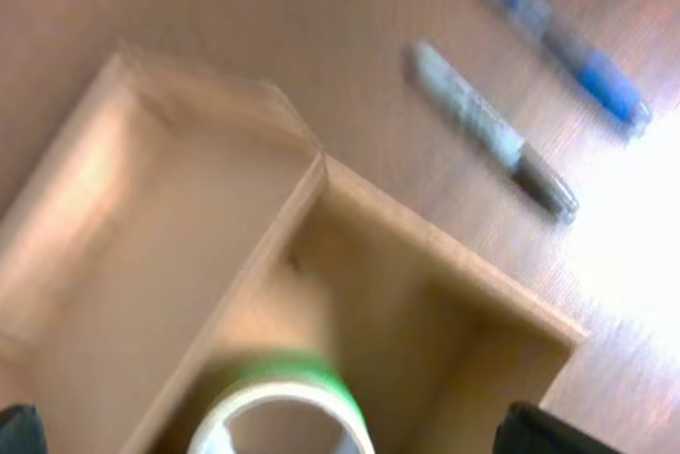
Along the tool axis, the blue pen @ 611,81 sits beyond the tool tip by 25.8cm.
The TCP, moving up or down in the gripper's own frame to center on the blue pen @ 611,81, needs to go 3.2cm up.
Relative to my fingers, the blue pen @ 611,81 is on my right.
